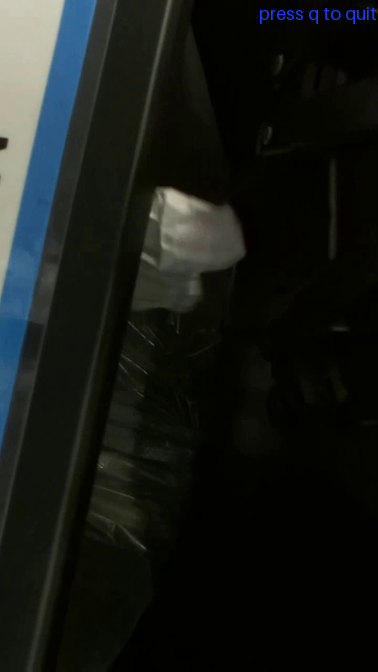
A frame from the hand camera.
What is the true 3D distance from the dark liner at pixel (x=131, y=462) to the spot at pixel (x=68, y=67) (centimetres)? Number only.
43.0

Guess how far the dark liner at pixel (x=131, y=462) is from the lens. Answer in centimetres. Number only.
47.6

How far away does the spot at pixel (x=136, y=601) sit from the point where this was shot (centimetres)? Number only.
31.2

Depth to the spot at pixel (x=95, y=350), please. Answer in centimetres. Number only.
11.6

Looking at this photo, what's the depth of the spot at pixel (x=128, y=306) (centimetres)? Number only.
12.4

